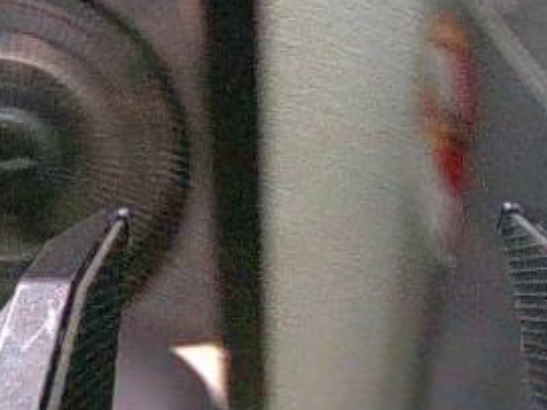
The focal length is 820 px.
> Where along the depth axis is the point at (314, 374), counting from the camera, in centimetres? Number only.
76.7
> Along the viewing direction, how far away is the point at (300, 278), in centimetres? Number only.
68.2
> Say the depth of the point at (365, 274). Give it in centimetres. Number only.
68.8
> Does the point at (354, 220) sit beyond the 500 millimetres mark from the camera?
Yes
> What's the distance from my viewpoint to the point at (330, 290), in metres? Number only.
0.698
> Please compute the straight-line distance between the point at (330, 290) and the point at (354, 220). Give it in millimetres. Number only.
80
